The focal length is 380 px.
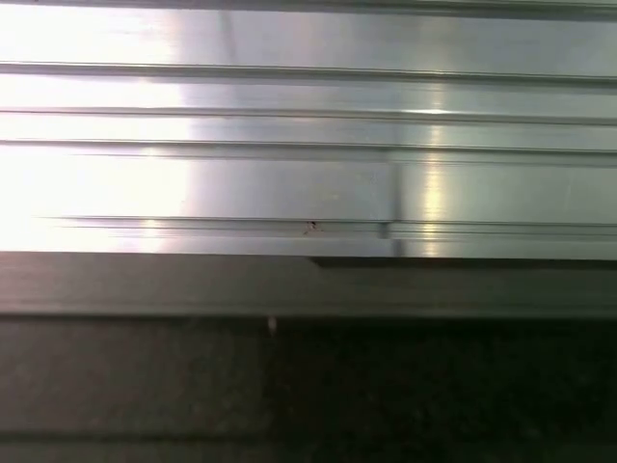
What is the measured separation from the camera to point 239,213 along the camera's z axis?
205mm

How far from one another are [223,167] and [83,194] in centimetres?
7.7

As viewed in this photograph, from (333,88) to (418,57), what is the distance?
4.8 centimetres

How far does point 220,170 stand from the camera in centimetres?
20.2

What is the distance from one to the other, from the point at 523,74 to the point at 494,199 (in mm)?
67

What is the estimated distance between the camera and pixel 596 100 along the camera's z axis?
203 mm

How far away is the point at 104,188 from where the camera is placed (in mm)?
202

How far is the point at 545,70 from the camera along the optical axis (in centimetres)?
20.2

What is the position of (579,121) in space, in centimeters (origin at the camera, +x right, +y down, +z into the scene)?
(14.6, -6.2, 20.3)

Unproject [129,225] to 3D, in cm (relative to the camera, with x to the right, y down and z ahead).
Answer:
(-9.8, -0.6, 20.7)

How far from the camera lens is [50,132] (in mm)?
195

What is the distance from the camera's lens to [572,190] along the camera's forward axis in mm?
209

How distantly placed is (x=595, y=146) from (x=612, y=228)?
47 mm

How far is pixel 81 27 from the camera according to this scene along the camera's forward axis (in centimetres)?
19.5

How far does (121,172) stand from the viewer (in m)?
0.201

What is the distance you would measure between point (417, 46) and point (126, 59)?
15.2 centimetres

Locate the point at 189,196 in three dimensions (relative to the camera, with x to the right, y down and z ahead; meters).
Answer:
(-0.064, -0.021, 0.204)

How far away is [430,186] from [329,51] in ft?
0.294
